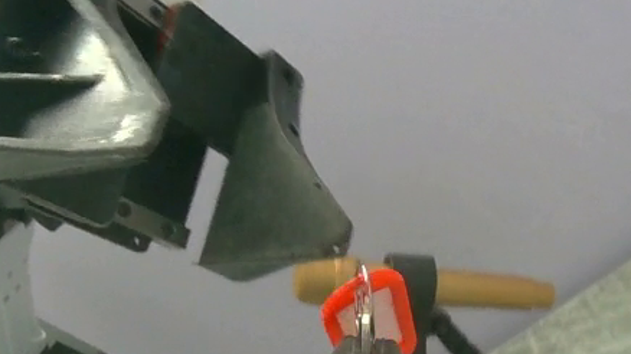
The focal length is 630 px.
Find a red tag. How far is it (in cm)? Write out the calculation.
Pixel: (392, 304)
Endpoints: (325, 328), (410, 309)
Size in pixels = √((410 − 325)² + (328 − 309)²) = 87 px
True size ≈ 2.1 cm
Distance from the camera = focal length × true size ÷ size in pixels = 630 × 2.1 ÷ 87 = 15.2 cm
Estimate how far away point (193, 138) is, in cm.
25.4
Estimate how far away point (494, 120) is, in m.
0.694
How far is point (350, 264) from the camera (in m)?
0.510
